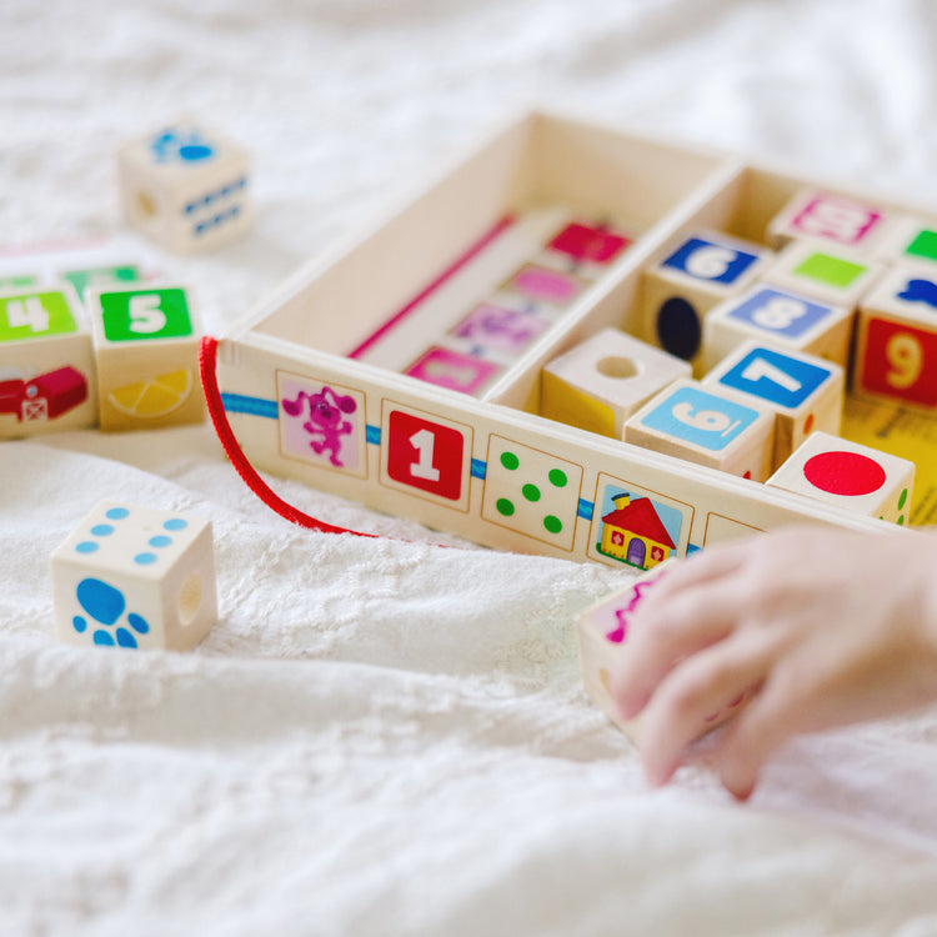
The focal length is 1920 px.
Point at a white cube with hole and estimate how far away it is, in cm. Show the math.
Position in the image: (135, 579)
Edges: (53, 585), (214, 574)
Apparent size = √((214 - 53)² + (585 - 574)²) = 161 px
Physical size ≈ 3.7 cm
Distance = focal length · physical size / apparent size = 1920 · 3.7 / 161 = 44.1 cm
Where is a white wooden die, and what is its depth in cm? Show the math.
Position in the image: (610, 645)
Edges: (590, 606), (697, 736)
Apparent size = √((697 - 590)² + (736 - 606)²) = 168 px
Physical size ≈ 3.8 cm
Distance = focal length · physical size / apparent size = 1920 · 3.8 / 168 = 43.4 cm
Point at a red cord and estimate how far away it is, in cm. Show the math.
Position in the image: (239, 452)
Edges: (199, 345), (321, 532)
Apparent size = √((321 - 199)² + (532 - 345)²) = 223 px
Physical size ≈ 5.9 cm
Distance = focal length · physical size / apparent size = 1920 · 5.9 / 223 = 50.8 cm
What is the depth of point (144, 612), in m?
0.436
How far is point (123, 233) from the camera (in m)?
0.651
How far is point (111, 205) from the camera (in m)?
0.666
